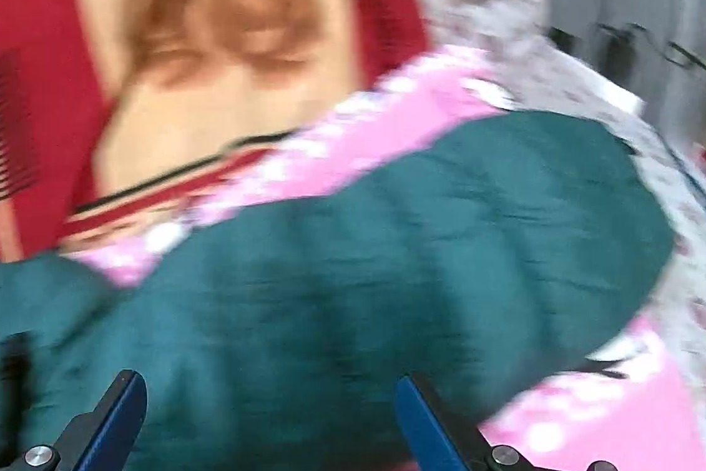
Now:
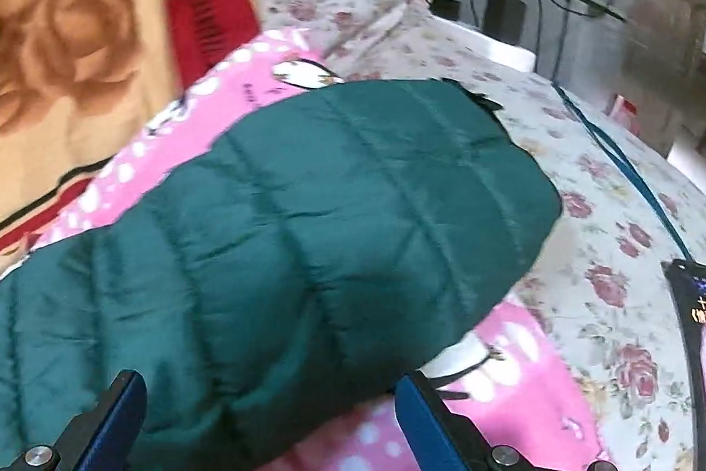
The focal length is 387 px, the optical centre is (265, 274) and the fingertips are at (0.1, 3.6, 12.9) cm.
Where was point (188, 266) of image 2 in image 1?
[417, 245]
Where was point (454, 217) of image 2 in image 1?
[611, 240]
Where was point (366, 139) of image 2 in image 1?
[557, 164]
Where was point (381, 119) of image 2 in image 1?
[564, 149]
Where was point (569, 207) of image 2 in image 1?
[676, 245]
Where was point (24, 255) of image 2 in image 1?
[181, 214]
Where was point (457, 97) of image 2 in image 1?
[607, 138]
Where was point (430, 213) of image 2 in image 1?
[601, 233]
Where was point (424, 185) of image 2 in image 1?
[594, 210]
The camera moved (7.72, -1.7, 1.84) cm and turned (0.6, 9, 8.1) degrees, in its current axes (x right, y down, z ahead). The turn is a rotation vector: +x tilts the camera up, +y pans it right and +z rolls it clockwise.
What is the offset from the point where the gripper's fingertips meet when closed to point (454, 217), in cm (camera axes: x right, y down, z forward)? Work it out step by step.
Match in image 1: (611, 240)
Lens distortion: too large to triangulate
Depth ≈ 14.5 cm
Right of the camera ≈ 7.8 cm
Down from the camera ≈ -2.4 cm
Offset = (right, down, depth) - fingertips = (7.8, -2.4, 14.5) - (0.1, 3.6, 12.9) = (7.7, -6.0, 1.6) cm
Between the fingers? no
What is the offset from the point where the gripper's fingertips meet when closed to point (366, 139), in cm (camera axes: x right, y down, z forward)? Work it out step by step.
Match in image 1: (557, 164)
Lens distortion: too large to triangulate
Depth ≈ 16.4 cm
Right of the camera ≈ 4.6 cm
Down from the camera ≈ -6.1 cm
Offset = (right, down, depth) - fingertips = (4.6, -6.1, 16.4) - (0.1, 3.6, 12.9) = (4.5, -9.7, 3.5) cm
Between the fingers? no
